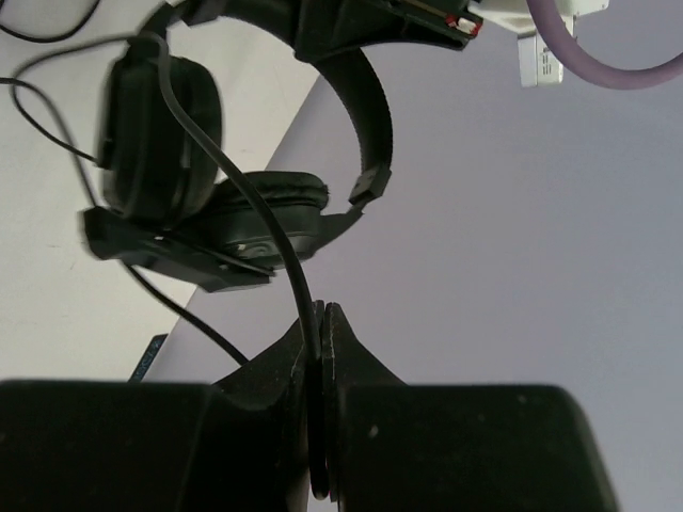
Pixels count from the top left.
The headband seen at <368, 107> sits 11.6 inches from the camera.
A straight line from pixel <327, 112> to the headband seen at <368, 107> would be 14.2 inches long.
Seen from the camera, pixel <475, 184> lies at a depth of 21.8 inches.
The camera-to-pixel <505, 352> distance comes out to 21.2 inches.
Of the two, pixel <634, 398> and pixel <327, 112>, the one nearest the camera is pixel <634, 398>.
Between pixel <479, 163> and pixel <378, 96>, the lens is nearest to pixel <378, 96>.
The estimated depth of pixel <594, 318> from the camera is 19.9 inches.
